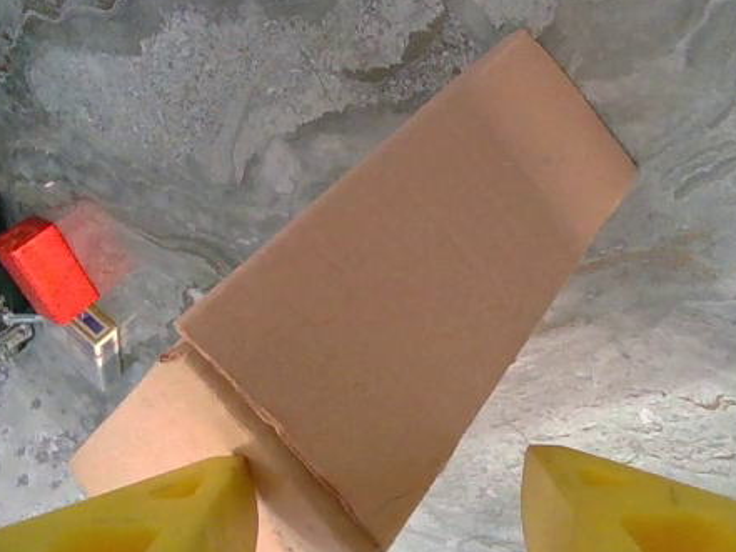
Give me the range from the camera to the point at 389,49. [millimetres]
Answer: 162 mm
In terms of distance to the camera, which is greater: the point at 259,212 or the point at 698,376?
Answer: The point at 259,212
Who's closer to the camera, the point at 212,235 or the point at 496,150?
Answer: The point at 496,150
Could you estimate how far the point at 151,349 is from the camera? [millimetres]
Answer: 435 mm
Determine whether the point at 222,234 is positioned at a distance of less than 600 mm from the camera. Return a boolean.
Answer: True
